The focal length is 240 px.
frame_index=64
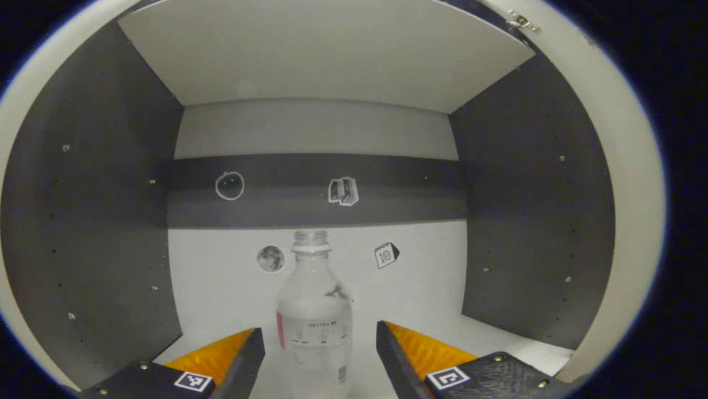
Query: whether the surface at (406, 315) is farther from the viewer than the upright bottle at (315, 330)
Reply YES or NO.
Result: YES.
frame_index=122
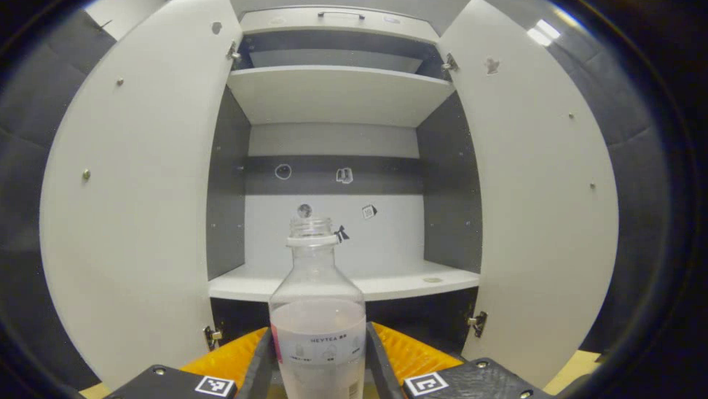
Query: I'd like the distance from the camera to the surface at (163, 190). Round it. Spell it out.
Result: Eight inches.
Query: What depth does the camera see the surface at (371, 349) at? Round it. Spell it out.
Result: Four inches.
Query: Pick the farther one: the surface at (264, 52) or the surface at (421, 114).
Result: The surface at (421, 114).
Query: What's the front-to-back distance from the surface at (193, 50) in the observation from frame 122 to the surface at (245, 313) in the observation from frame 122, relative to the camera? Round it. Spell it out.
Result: Ten inches.
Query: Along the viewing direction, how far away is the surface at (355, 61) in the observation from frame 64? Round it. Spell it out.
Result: Eleven inches.
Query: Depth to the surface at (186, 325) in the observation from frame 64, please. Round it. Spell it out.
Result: Nine inches.
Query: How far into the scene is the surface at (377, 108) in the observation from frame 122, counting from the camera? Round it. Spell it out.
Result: Twenty-three inches.
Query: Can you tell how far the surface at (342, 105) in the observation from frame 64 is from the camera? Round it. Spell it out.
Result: Fifteen inches.
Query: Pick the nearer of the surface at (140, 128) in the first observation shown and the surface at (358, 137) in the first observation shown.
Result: The surface at (140, 128) in the first observation shown.
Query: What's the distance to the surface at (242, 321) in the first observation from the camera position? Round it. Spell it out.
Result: Eleven inches.
